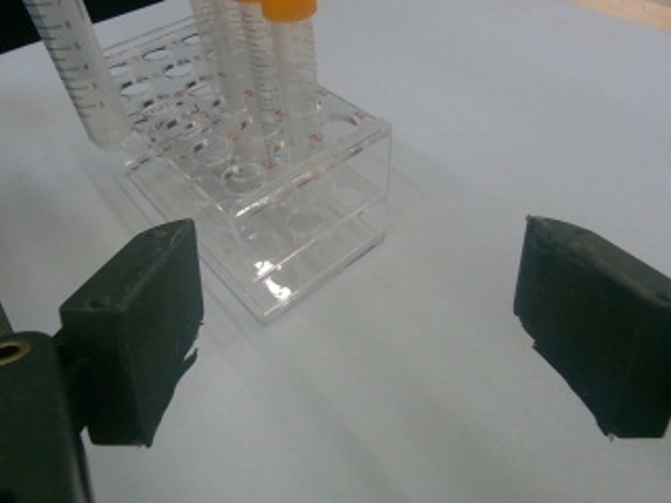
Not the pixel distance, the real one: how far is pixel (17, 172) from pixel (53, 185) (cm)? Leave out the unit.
3.2

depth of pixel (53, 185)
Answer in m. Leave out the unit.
0.281

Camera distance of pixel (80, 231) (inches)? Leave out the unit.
10.0

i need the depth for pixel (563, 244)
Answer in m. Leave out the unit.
0.087

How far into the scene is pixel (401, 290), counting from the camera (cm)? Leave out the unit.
22.3

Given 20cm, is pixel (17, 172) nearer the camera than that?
Nope

